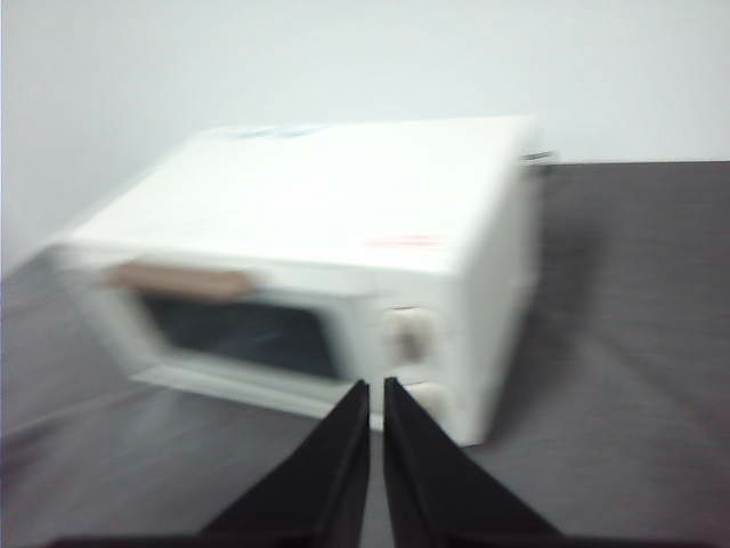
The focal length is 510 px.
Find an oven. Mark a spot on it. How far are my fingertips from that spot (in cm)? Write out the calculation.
Where the fingertips would meet: pixel (378, 396), depth ≈ 12.3 cm
Oven: pixel (331, 262), depth ≈ 32.6 cm
Ahead = object depth - fingertip depth = 32.6 - 12.3 = 20.3 cm
Right of the fingertips ≈ -2.8 cm
Down from the fingertips ≈ -3.6 cm
Distance = √(ahead² + right² + down²) = √(20.3² + (-2.8)² + (-3.6)²) = 20.8 cm
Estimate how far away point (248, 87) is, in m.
0.815
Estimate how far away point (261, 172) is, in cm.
45.0
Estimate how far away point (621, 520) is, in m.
0.358
